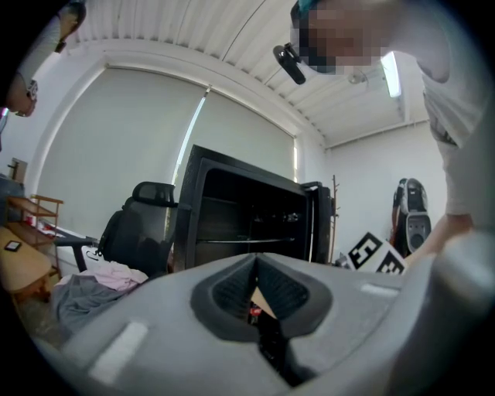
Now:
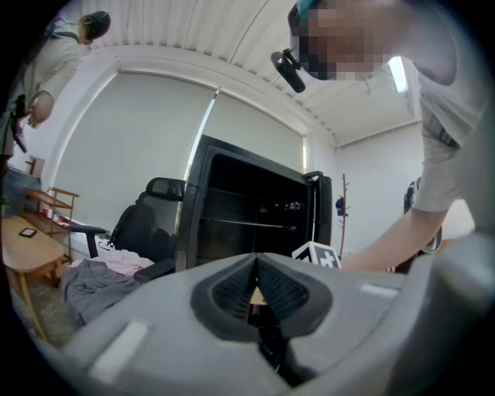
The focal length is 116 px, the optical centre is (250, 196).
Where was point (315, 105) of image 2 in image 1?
[307, 106]
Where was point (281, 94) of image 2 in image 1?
[273, 95]
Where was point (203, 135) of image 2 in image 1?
[195, 145]
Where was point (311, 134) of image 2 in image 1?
[302, 136]
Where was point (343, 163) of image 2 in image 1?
[332, 164]
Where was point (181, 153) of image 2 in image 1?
[169, 155]
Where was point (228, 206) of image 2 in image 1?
[221, 215]
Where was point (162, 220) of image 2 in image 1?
[150, 227]
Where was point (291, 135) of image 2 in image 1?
[282, 136]
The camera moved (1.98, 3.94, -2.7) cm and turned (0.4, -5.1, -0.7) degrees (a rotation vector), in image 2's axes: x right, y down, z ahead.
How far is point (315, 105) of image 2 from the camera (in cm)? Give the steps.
Match in image 1: (307, 106)
Lens distortion: too large to triangulate
Depth ≈ 159.1 cm
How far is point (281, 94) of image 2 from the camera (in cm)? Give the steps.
Match in image 1: (273, 95)
Lens distortion: too large to triangulate
Depth ≈ 147.5 cm
